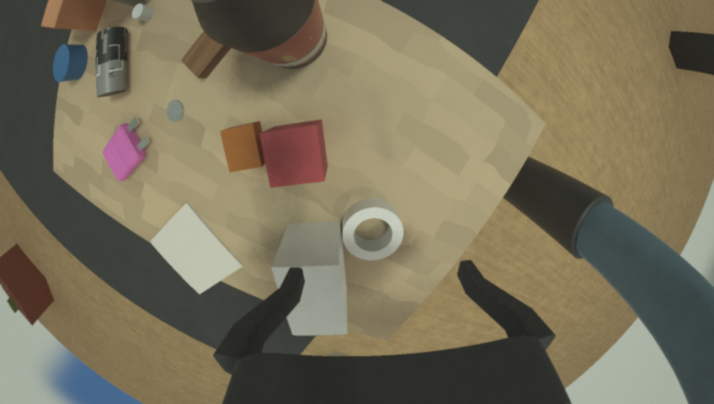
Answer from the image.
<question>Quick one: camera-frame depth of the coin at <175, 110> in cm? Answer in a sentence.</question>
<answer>The z-distance from the camera to the coin at <175, 110> is 17.7 cm.</answer>
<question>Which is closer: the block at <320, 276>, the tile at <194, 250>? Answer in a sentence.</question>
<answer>Of the block at <320, 276> and the tile at <194, 250>, the lower depth value goes to the block.</answer>
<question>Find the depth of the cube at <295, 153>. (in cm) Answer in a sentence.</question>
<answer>The cube at <295, 153> is at a depth of 16.4 cm.</answer>
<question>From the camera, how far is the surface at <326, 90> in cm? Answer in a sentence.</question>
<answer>Looking through the camera, the surface at <326, 90> is about 18.3 cm away.</answer>
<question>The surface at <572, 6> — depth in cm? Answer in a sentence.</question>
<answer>The z-distance from the camera to the surface at <572, 6> is 60.7 cm.</answer>
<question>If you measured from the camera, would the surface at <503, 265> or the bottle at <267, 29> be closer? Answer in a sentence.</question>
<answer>Comparing the surface at <503, 265> with the bottle at <267, 29>, the nearer to the camera is the bottle at <267, 29>.</answer>
